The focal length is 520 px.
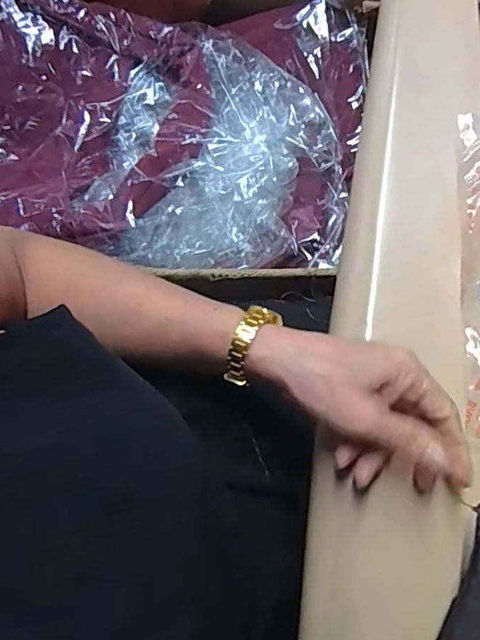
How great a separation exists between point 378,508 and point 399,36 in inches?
16.32

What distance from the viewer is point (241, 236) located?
0.61 metres

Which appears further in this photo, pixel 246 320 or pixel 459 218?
pixel 459 218

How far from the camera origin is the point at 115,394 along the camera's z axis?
0.27 meters

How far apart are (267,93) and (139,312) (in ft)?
1.33

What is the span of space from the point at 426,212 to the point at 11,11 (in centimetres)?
61.5

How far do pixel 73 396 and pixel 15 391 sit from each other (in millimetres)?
26

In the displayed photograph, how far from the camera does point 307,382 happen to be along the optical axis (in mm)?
312

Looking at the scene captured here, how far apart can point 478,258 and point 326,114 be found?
1.209 ft

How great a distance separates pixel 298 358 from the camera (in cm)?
31.5

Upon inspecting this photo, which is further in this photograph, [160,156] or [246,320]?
[160,156]

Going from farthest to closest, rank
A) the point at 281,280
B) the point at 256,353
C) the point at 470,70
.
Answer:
1. the point at 281,280
2. the point at 470,70
3. the point at 256,353

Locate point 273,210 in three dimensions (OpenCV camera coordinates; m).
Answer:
(0.042, -0.134, 0.619)

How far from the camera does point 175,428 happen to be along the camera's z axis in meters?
0.30

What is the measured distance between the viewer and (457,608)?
0.31 m

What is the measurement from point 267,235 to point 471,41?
11.84 inches

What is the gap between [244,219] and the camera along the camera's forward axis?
24.13 inches

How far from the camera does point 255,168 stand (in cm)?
58.6

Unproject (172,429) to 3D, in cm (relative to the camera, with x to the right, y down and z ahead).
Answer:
(-3.5, 5.6, 29.6)

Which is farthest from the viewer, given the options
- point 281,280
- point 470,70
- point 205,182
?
point 205,182

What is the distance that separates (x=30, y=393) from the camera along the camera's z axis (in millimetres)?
234

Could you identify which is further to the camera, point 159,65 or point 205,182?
point 159,65

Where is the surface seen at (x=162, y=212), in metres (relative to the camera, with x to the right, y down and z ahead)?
(-0.084, -0.122, 0.585)
